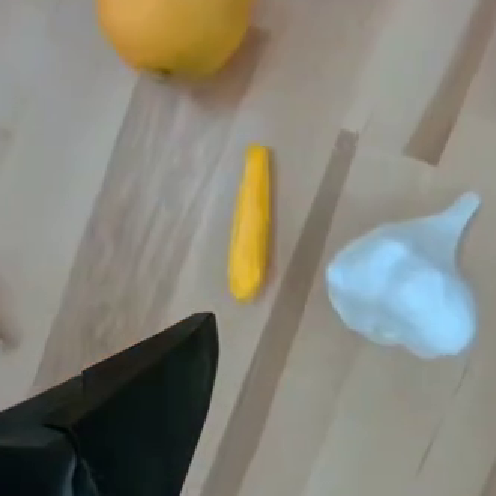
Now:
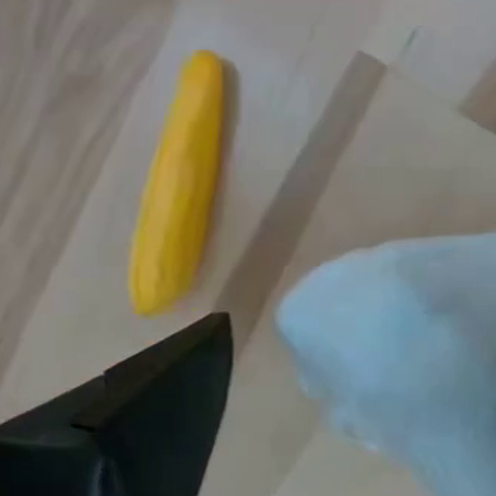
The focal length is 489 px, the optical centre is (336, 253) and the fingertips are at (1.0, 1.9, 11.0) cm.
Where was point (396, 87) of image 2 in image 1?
[365, 146]
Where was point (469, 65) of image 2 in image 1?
[404, 127]
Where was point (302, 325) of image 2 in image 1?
[341, 278]
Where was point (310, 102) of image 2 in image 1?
[319, 161]
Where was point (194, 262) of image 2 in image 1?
[266, 263]
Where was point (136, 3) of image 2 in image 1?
[210, 122]
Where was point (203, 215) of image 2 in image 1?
[266, 237]
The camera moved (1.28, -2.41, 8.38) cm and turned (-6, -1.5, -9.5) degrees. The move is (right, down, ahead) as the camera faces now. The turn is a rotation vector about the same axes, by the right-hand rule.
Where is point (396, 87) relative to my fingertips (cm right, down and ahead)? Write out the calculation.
Same point in image 1: (365, 146)
Lens distortion: small
With the camera's turn undone = (365, 146) rotated by (6, 1.5, 9.5) degrees = (401, 98)
Parallax in y = 98 - 87 = 11 px
Pixels from centre = 98 - 253 = -155 px
Depth = (focal length · move down - pixels from centre · move ahead) / parallax = (489 · (-2.41) - (-155) · 8.38) / 11 = (-1178.49 - (-1298.9)) / 11 = 120.41 / 11 = 10.9 cm
Right of the camera = (x - centre x) · depth / focal length = (396 - 336) · 10.9 / 489 = 1.3 cm
Down from the camera = (y - centre y) · depth / focal length = (87 - 253) · 10.9 / 489 = -3.7 cm
From the fingertips = (right, down, depth) - fingertips = (1.3, -3.7, 10.9) - (1.0, 1.9, 11.0) = (0.3, -5.6, -0.1) cm
Is that point where the fingertips would close? no
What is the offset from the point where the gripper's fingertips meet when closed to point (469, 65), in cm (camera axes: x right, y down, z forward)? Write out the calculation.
Same point in image 1: (404, 127)
Lens distortion: small
With the camera's turn undone = (404, 127) rotated by (6, 1.5, 9.5) degrees = (444, 85)
Parallax in x = 444 - 469 = -25 px
Pixels from centre = 444 - 336 = 108 px
Depth = (focal length · move right - pixels from centre · move ahead) / parallax = (489 · 1.28 - 108 · 8.38) / (-25) = (625.92 - 905.04) / (-25) = -279.12 / (-25) = 11.2 cm
Right of the camera = (x - centre x) · depth / focal length = (469 - 336) · 11.2 / 489 = 3.0 cm
Down from the camera = (y - centre y) · depth / focal length = (65 - 253) · 11.2 / 489 = -4.3 cm
From the fingertips = (right, down, depth) - fingertips = (3.0, -4.3, 11.2) - (1.0, 1.9, 11.0) = (2.0, -6.2, 0.2) cm
Is that point where the fingertips would close? no
